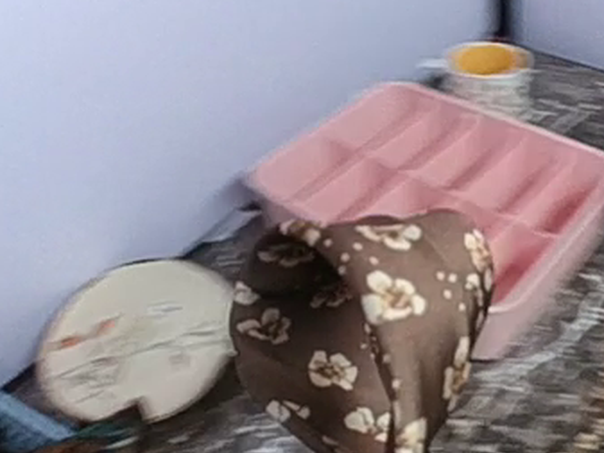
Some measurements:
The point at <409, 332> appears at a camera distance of 93 mm.
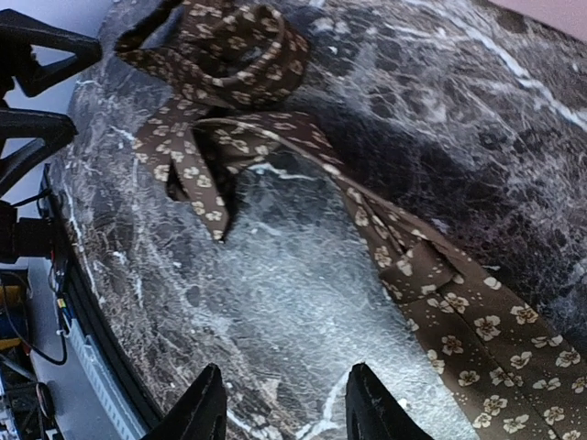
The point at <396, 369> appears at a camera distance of 132 mm.
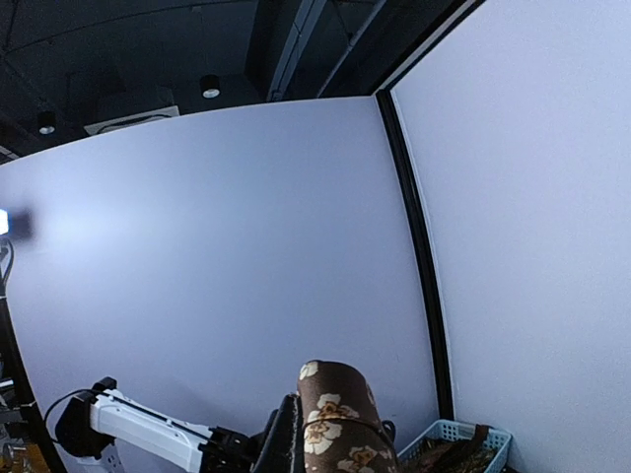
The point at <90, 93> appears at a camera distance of 2778 mm.
